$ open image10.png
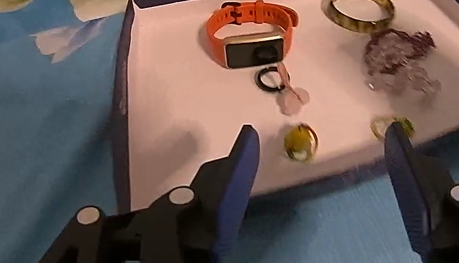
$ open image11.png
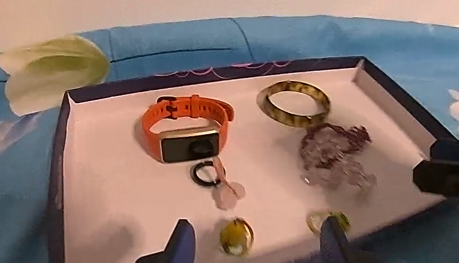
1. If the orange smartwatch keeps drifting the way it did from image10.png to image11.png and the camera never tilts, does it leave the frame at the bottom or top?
bottom
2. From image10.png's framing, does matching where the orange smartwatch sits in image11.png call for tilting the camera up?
yes
